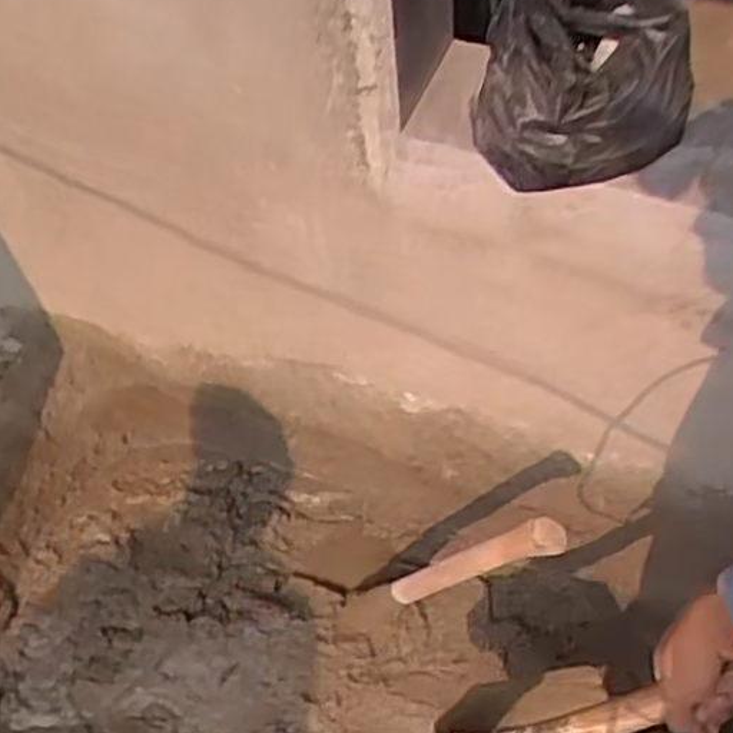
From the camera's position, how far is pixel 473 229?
1.000 meters

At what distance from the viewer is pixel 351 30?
86.0 cm

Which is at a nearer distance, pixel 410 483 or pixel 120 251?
pixel 120 251

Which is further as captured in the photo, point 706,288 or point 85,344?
point 85,344

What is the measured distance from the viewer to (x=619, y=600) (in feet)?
4.791

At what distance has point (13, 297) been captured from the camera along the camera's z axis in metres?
1.591

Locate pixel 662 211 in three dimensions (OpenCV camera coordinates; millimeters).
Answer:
(254, -134, 856)

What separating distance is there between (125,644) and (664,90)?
1.101 meters

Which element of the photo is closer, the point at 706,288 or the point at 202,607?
the point at 706,288

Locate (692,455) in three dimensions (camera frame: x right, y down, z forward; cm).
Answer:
(37.7, 10.4, 114.7)

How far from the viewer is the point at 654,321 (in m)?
1.003

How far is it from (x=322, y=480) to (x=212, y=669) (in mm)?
331

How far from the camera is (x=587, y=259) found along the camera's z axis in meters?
0.966

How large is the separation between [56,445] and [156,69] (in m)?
0.848

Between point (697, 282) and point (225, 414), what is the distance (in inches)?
33.85

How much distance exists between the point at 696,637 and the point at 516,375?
1.556 feet

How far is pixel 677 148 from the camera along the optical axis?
872 millimetres

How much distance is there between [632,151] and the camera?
2.796 ft

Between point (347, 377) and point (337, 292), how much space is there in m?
0.192

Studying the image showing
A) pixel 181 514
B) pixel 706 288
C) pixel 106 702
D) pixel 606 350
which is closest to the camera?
pixel 706 288

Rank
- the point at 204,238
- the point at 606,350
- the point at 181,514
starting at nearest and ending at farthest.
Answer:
the point at 606,350, the point at 204,238, the point at 181,514

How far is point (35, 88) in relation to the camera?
1.091m

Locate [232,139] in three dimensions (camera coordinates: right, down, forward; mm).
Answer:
(-136, -231, 1021)
